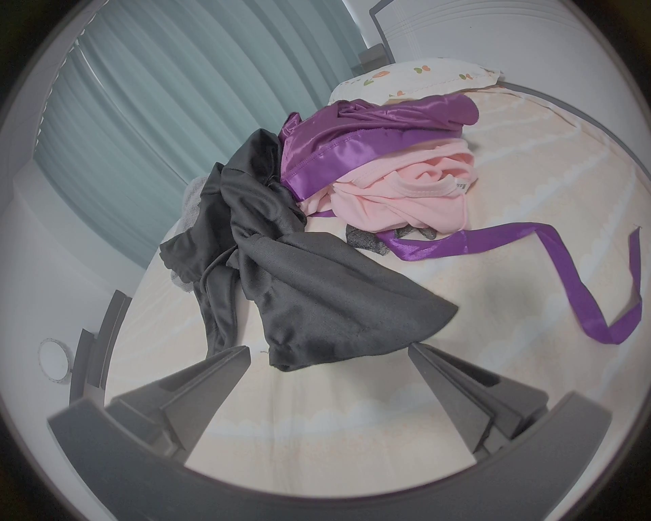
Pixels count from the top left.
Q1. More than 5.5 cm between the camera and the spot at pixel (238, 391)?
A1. yes

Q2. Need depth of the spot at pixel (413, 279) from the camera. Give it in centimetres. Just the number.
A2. 12

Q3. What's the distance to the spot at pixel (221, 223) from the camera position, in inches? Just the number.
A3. 8

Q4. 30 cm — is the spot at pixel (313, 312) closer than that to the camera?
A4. yes

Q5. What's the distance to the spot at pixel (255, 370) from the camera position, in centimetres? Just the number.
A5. 14

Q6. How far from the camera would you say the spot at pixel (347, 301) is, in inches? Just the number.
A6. 4

